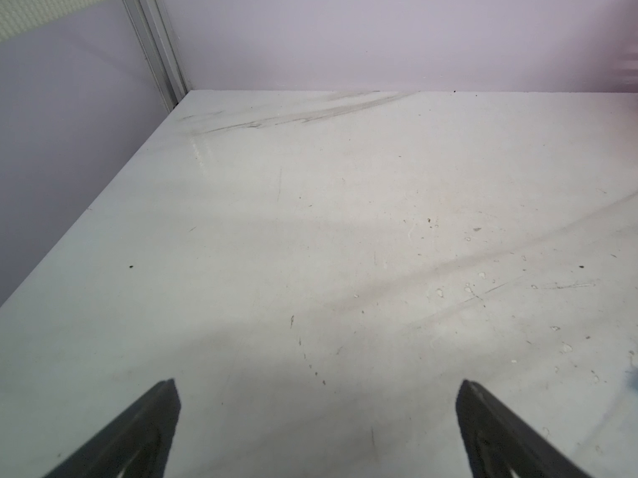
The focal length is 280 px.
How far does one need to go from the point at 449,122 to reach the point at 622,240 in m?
0.181

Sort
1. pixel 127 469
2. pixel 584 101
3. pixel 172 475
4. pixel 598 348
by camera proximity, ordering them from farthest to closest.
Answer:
pixel 584 101 > pixel 598 348 > pixel 172 475 > pixel 127 469

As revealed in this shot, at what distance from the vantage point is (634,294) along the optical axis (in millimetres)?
175

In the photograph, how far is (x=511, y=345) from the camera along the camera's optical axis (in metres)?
0.160

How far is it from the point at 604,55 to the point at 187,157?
1.644ft

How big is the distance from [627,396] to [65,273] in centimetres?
35.5

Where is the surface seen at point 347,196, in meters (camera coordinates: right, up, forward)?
(0.025, 0.035, 0.246)

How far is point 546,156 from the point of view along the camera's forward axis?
0.265 metres

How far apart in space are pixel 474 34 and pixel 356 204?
0.920 feet

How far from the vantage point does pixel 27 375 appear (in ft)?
0.545

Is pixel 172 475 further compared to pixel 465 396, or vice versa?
pixel 172 475

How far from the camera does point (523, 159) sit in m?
0.265

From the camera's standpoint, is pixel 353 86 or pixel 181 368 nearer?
pixel 181 368

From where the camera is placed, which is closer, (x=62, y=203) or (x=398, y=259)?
(x=398, y=259)

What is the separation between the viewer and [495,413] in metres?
0.077

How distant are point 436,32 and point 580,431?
15.32 inches

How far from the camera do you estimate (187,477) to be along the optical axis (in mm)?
132

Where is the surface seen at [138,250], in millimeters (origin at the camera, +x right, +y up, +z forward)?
(-141, -8, 222)

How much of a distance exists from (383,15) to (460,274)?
31.7 centimetres

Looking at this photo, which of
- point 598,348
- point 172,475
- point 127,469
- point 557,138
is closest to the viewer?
point 127,469

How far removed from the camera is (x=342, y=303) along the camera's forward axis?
0.183m

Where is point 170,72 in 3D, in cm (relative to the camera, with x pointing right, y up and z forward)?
(-21.0, 22.0, 40.1)

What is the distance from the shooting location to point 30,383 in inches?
6.43
